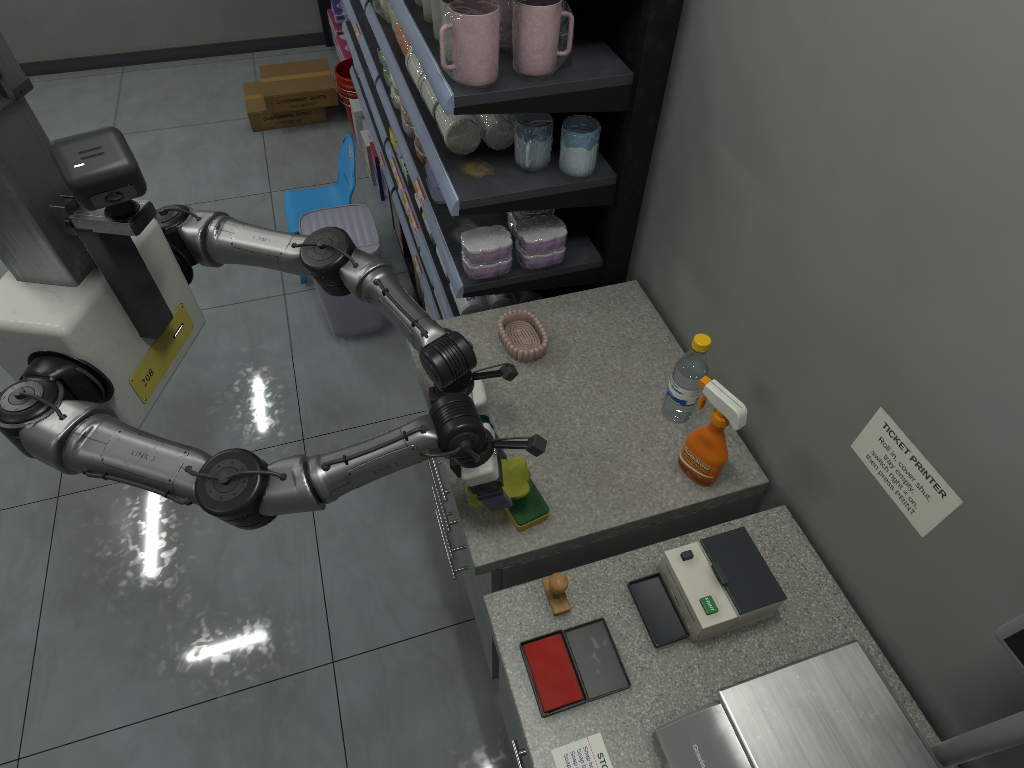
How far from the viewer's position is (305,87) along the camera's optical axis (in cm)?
353.2

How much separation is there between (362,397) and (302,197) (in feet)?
3.278

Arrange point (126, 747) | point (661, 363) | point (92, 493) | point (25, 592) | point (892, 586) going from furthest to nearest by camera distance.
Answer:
point (92, 493)
point (25, 592)
point (126, 747)
point (661, 363)
point (892, 586)

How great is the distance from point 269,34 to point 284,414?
3174mm

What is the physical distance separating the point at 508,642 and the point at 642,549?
28.3 centimetres

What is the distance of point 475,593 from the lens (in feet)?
5.078

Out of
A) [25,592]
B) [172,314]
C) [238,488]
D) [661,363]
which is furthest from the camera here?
[25,592]

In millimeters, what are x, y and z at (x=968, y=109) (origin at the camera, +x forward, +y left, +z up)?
(690, -495, 298)

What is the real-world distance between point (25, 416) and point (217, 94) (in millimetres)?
3630

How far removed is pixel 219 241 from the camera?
1234mm

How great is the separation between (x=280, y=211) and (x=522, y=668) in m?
2.784

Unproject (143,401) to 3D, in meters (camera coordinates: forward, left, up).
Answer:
(1.180, 0.683, -0.032)

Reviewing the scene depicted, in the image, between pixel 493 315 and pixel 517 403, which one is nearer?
pixel 517 403

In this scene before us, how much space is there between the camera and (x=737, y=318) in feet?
3.927

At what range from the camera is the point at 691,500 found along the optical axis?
117.6cm

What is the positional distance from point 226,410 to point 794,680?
2.100 m

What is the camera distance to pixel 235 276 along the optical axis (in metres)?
2.841

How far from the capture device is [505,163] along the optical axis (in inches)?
55.64

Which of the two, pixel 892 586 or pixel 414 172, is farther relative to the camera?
pixel 414 172

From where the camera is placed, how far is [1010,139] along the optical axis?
0.656 m

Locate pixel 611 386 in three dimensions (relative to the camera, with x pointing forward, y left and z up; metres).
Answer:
(1.347, -0.210, -0.005)

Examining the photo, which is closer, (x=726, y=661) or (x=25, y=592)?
(x=726, y=661)

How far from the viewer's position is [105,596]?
6.275 feet
